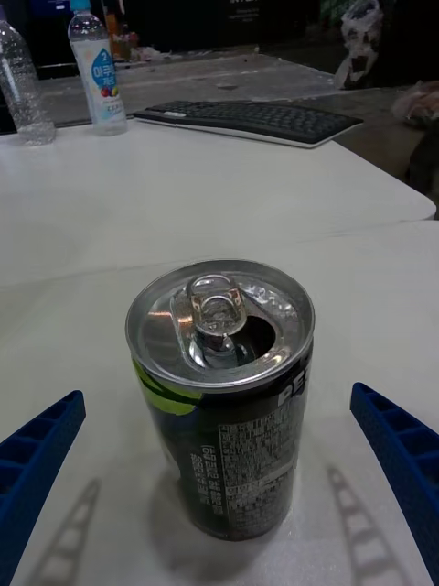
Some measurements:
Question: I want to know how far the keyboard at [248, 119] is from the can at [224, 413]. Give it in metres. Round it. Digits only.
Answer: 0.61

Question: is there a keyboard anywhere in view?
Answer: Yes, there's a dark keyboard toward the back of the table.

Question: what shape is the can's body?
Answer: An upright cylinder

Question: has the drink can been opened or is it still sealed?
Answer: The can has been opened.

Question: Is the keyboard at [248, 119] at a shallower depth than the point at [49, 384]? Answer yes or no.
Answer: no

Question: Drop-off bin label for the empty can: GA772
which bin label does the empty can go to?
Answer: The empty can goes to the bin labeled GA772.

